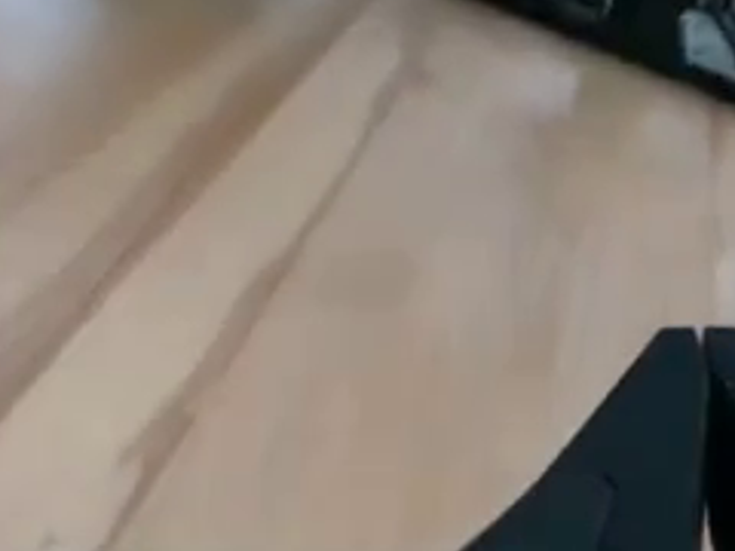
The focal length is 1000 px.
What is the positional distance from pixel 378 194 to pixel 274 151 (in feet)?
0.17

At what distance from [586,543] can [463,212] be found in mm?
413

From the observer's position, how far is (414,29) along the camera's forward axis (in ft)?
2.02

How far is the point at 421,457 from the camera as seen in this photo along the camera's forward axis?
345 mm

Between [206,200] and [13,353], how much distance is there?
11.0 cm

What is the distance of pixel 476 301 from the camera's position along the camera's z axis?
1.379 feet

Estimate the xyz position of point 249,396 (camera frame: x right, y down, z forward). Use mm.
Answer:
(-37, 39, 351)

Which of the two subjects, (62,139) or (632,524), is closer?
(632,524)

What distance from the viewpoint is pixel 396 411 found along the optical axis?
0.36 meters

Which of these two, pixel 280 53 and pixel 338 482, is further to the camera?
pixel 280 53

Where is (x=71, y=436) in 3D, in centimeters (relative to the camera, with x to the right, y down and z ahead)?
(-8.3, 4.6, 32.2)

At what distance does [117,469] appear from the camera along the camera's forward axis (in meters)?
0.32

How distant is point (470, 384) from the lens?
1.244 ft

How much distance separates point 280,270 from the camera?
0.40 m

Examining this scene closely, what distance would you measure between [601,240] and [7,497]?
0.29m

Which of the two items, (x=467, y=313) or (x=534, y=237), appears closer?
(x=467, y=313)

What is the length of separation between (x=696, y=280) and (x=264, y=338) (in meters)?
0.22

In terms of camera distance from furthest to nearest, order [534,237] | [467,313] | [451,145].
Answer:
[451,145]
[534,237]
[467,313]

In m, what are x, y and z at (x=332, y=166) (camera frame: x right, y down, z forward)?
(-0.014, -0.050, 0.471)

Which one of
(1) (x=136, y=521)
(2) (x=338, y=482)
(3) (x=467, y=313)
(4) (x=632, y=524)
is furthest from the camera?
(3) (x=467, y=313)

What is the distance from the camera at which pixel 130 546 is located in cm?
29.8

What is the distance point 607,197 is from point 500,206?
0.07 meters

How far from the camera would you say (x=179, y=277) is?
387mm
